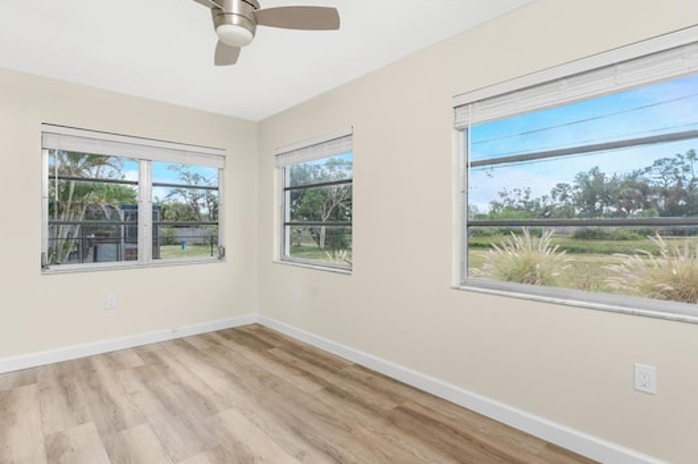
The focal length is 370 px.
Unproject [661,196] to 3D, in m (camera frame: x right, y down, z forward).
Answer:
(1.55, -0.18, 1.81)

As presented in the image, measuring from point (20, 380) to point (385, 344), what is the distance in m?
2.89

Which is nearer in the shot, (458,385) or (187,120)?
(458,385)

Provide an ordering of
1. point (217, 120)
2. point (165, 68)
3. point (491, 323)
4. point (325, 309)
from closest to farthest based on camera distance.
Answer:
point (491, 323) < point (165, 68) < point (325, 309) < point (217, 120)

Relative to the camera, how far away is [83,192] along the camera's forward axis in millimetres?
3567

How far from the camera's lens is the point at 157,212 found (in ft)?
13.2

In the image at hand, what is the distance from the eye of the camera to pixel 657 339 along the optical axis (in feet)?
5.78

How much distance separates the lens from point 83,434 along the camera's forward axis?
2.26 m

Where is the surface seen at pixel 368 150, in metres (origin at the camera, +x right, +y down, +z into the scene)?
(0.17, -0.71, 3.18)

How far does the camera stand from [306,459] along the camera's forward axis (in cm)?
201

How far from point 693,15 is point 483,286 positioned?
5.67 feet

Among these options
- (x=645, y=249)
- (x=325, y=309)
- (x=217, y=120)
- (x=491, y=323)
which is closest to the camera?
(x=645, y=249)

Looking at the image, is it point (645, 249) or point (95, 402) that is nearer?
point (645, 249)

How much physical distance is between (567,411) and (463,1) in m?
2.39

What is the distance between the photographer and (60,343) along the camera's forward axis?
135 inches

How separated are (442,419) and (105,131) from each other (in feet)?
12.5

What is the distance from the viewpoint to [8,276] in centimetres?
318

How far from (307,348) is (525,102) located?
285 cm

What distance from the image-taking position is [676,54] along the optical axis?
1.70m

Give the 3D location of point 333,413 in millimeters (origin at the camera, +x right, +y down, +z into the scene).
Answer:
(-97, 1177, 2476)

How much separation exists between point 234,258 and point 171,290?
0.77m

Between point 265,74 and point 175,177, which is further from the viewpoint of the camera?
point 175,177

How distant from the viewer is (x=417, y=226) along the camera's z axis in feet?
9.17
